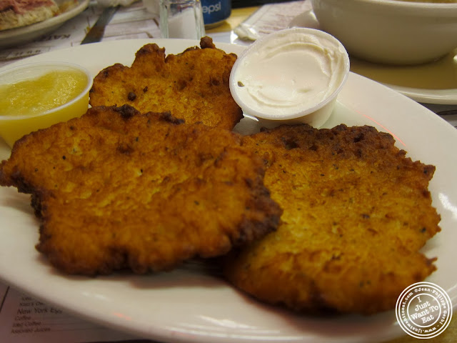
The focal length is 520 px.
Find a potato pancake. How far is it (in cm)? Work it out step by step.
Pixel: (173, 84)
Edge pixels: (94, 80), (228, 88)
Span in the image = √((228 - 94)² + (88 - 80)²) = 134 px
Physical span ≈ 9.2 cm
Depth = focal length × physical span / span in the image = 520 × 9.2 / 134 = 35.7 cm
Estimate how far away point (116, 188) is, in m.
0.272
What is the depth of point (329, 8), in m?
0.429
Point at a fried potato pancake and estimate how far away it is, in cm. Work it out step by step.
Pixel: (338, 221)
Edge pixels: (288, 305), (389, 136)
Span in the image = √((389 - 288)² + (305 - 136)²) = 197 px
Physical span ≈ 9.8 cm
Depth = focal length × physical span / span in the image = 520 × 9.8 / 197 = 25.9 cm
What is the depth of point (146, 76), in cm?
36.6
